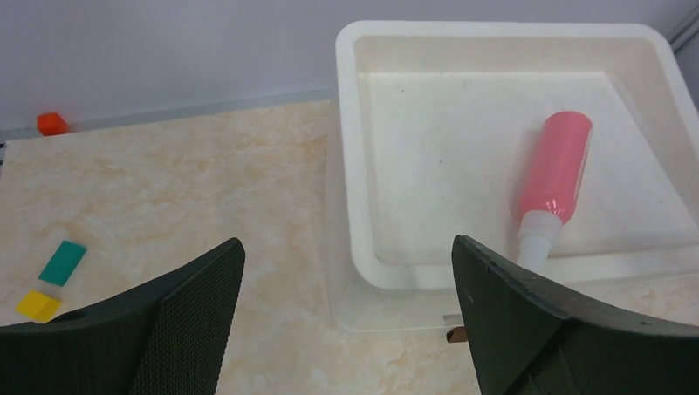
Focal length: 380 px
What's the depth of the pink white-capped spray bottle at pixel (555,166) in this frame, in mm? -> 243 millimetres
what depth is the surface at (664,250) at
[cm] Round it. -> 25 centimetres
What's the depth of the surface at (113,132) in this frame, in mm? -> 542 millimetres
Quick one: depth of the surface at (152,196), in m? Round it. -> 0.50 metres
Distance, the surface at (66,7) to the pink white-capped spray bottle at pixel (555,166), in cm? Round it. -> 52 centimetres
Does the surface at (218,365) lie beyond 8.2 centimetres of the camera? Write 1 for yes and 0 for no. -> 1
